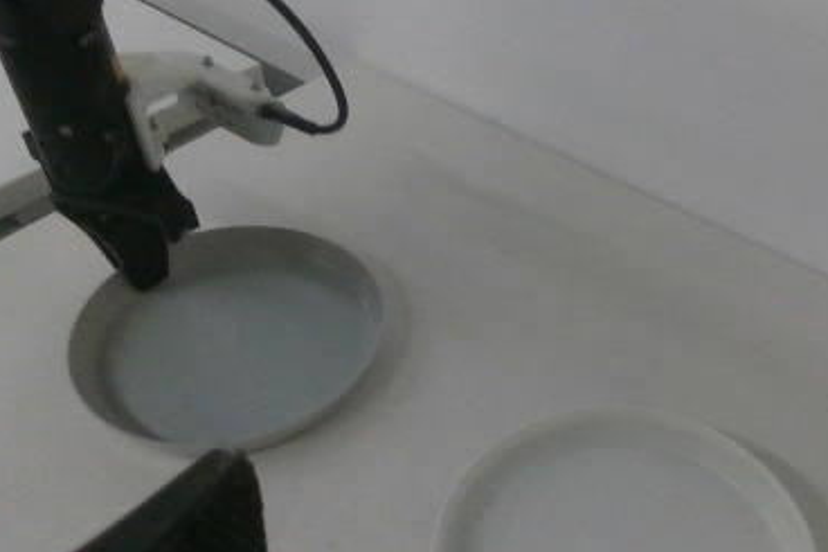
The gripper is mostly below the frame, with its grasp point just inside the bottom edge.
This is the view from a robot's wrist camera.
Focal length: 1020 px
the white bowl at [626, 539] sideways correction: Right by 4.7 centimeters
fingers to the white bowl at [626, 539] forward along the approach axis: 34.6 centimeters
